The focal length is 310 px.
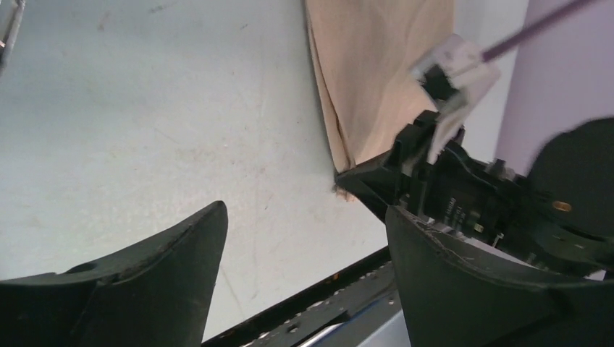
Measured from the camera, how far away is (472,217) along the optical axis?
0.22 m

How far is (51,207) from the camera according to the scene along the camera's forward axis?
0.568 feet

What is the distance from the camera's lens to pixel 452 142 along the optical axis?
23.3 cm

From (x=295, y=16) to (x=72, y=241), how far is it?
225 mm

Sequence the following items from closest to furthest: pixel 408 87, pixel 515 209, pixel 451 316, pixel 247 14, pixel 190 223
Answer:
pixel 451 316 < pixel 190 223 < pixel 515 209 < pixel 247 14 < pixel 408 87

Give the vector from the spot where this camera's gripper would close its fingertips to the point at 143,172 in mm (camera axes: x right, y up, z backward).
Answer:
(-106, 19, -53)

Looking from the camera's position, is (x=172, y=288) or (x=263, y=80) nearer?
(x=172, y=288)

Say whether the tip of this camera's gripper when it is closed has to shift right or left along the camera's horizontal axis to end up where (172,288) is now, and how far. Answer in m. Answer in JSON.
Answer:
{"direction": "left", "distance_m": 0.038}

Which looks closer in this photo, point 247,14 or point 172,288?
point 172,288

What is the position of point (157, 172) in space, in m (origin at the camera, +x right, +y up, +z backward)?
(-0.102, 0.002, -0.208)

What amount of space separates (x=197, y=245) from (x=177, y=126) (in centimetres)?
12.5

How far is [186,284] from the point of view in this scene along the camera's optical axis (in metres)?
0.10

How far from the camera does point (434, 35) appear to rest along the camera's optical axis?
40.1 cm

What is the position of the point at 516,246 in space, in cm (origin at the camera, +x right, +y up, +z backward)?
(14.0, -4.8, -20.7)

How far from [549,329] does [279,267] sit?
0.909 ft

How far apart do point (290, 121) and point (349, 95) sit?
0.08m

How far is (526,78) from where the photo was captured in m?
0.68

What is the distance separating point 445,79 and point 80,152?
218 millimetres

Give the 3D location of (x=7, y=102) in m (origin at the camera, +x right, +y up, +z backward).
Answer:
(-0.147, 0.036, -0.151)

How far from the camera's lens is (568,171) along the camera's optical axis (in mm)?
144

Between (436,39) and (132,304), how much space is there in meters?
0.45

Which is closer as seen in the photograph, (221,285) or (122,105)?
(122,105)

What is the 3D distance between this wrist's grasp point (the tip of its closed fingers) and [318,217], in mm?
190

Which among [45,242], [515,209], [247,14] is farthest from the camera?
[247,14]

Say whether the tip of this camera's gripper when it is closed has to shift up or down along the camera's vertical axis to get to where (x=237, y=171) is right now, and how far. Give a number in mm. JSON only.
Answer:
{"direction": "up", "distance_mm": 20}

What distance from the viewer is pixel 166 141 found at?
208mm

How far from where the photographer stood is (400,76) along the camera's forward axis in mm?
378
